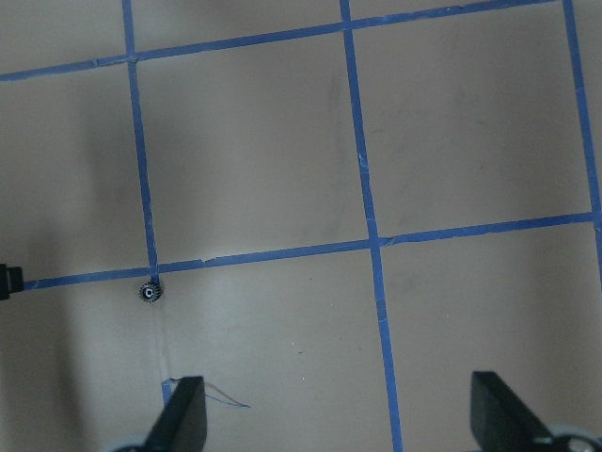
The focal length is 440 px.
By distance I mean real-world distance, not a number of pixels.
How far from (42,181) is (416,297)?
436mm

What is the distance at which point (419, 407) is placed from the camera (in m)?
0.472

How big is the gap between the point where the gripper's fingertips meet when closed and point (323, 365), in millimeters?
331

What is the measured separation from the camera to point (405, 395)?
472 millimetres

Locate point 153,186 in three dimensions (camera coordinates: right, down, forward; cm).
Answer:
(-16.6, -4.4, 48.7)

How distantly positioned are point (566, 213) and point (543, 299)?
0.313 feet

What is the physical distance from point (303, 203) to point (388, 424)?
0.256 metres

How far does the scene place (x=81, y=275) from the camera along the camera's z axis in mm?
491

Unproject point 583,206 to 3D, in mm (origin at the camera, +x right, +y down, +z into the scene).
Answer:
(298, -21, 463)

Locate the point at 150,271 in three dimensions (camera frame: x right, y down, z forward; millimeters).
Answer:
(-169, 51, 487)

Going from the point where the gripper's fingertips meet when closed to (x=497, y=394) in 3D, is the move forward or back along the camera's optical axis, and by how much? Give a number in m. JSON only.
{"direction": "back", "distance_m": 0.033}

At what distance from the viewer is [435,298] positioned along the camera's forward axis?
0.471m

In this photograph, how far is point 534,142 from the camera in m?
0.466

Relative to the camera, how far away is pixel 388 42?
1.558ft

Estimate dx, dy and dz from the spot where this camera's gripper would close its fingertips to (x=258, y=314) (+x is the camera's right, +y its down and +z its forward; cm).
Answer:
(-6.1, 4.0, 32.1)

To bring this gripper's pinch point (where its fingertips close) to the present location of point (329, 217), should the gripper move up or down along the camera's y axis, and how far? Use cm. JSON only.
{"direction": "up", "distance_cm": 6.6}

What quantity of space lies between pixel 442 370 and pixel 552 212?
0.675 ft

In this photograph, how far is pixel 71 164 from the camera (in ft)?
1.615

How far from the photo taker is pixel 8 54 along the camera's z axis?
49.7 centimetres

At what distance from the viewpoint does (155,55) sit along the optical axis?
488mm

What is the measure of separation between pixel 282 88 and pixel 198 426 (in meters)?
0.404

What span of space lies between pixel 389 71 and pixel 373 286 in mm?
234
